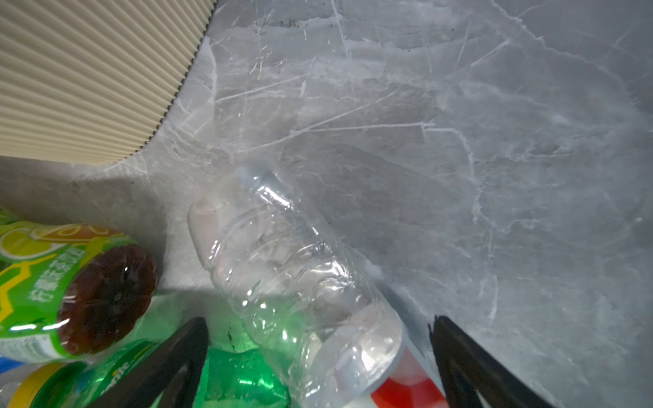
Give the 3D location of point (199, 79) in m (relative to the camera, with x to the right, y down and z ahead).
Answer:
(-0.088, -0.082, 0.169)

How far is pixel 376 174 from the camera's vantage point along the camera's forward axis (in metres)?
0.158

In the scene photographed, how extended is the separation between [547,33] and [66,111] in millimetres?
290

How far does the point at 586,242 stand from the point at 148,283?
284 millimetres

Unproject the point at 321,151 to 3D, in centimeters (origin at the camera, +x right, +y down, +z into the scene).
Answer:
(0.2, -3.1, 16.1)

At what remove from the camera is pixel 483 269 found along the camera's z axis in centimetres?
15.1

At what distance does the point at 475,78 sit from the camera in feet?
0.508

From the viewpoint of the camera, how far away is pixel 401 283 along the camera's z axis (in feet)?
0.506

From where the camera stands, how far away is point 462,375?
0.078 metres

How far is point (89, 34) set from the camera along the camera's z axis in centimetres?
10.7

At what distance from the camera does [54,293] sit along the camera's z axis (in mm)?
106

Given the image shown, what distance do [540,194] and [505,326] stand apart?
0.083 metres

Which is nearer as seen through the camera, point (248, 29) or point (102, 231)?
point (102, 231)

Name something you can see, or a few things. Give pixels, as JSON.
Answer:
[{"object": "clear crumpled bottle", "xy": [293, 275]}]

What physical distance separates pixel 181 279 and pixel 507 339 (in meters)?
0.226

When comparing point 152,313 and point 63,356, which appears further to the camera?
point 152,313

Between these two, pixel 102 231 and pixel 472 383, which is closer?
pixel 472 383

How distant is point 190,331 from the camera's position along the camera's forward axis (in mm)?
85
